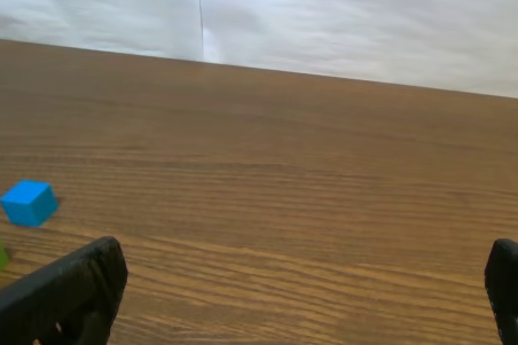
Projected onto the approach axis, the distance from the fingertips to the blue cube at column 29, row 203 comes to 16.7 centimeters.
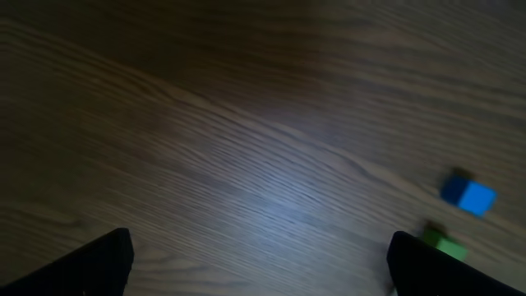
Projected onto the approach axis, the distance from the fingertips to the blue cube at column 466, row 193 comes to 13.8 centimeters.
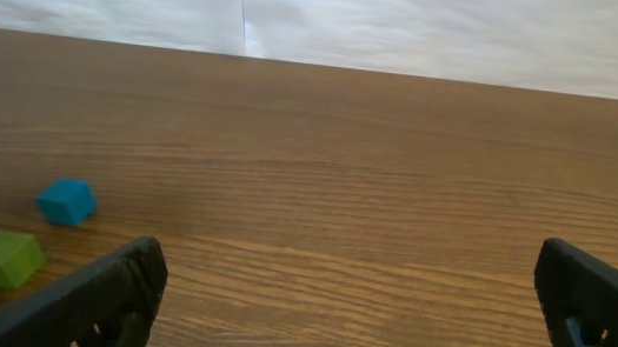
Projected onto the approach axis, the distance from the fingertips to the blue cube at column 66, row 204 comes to 16.7 centimeters.
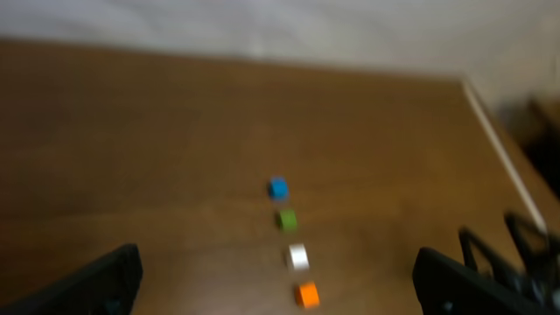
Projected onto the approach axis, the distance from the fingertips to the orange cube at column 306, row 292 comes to 22.9 centimeters.
